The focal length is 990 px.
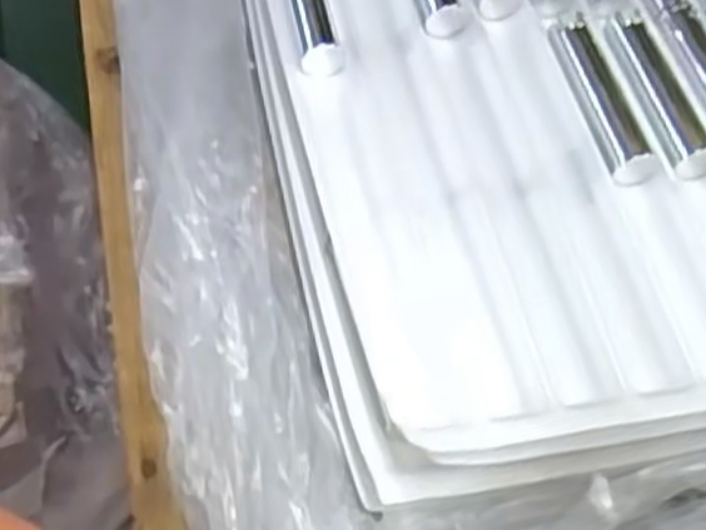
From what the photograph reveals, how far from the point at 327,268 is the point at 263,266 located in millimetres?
29

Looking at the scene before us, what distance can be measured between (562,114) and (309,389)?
0.169 m

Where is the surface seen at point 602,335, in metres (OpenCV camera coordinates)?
(0.109, 0.030, 0.434)

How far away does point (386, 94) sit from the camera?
0.463m

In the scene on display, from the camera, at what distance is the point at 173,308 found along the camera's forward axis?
43.9 centimetres

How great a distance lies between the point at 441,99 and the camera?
0.456 m

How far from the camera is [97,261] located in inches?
30.98

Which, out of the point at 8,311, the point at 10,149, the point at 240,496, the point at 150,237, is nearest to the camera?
the point at 240,496

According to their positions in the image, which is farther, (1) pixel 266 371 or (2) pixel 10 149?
(2) pixel 10 149

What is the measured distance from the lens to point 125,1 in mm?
547

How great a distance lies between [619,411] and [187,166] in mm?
220

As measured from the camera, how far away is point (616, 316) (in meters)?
0.434

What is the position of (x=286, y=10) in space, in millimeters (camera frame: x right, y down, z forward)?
(-33, -126, 480)

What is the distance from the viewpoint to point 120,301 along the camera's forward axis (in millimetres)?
475

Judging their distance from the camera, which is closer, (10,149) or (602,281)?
(602,281)

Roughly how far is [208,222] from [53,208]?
1.285ft

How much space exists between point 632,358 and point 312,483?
14.8cm

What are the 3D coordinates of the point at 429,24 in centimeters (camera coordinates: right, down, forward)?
(3.8, -11.8, 47.5)

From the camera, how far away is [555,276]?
1.417 feet

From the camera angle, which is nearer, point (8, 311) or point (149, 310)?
point (149, 310)

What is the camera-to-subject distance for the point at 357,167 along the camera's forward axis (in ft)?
1.453

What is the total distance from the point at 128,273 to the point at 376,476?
0.543 feet

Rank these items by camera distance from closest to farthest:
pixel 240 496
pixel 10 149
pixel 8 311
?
pixel 240 496 < pixel 8 311 < pixel 10 149
